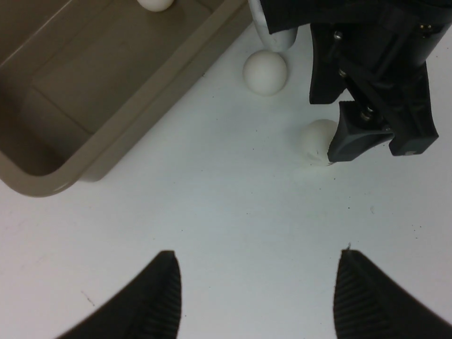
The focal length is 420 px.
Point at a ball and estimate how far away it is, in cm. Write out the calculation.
Pixel: (266, 68)
Opposite edges: (243, 67), (286, 78)
Apparent span = √((286 − 243)² + (78 − 67)²) = 44 px
Real span ≈ 4.1 cm
Distance from the camera = focal length × real span / apparent span = 420 × 4.1 / 44 = 39.1 cm
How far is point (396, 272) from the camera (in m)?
0.351
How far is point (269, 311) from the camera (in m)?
0.346
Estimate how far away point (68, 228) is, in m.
0.378
